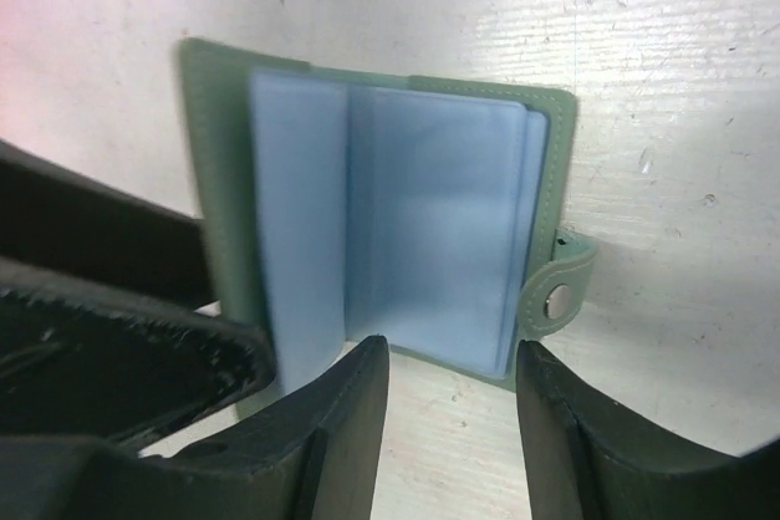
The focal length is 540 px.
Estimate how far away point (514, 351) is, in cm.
19.4
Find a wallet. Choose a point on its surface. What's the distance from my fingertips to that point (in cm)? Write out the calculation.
Where the fingertips would meet: pixel (450, 349), depth ≈ 14.9 cm
Wallet: pixel (382, 178), depth ≈ 19.0 cm
Forward = object depth − fingertip depth = 19.0 − 14.9 = 4.1 cm
Right of the fingertips ≈ -2.5 cm
Down from the fingertips ≈ -5.5 cm
Straight-line distance = √(forward² + right² + down²) = √(4.1² + (-2.5)² + (-5.5)²) = 7.3 cm
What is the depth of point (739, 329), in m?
0.16
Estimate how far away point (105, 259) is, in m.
0.14
